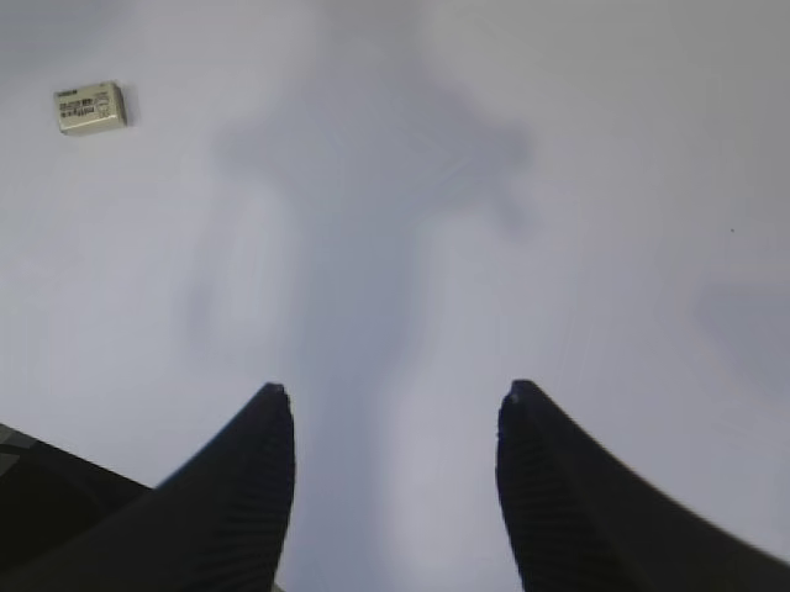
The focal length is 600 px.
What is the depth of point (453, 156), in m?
0.336
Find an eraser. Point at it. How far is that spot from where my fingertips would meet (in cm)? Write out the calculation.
Where the fingertips would meet: pixel (391, 400), depth ≈ 12.1 cm
Eraser: pixel (91, 109), depth ≈ 32.7 cm
Ahead = object depth − fingertip depth = 32.7 − 12.1 = 20.6 cm
Right of the fingertips ≈ -16.2 cm
Down from the fingertips ≈ -11.3 cm
Total distance = √(ahead² + right² + down²) = √(20.6² + (-16.2)² + (-11.3)²) = 28.5 cm
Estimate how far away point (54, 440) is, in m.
0.336
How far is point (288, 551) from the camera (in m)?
0.333
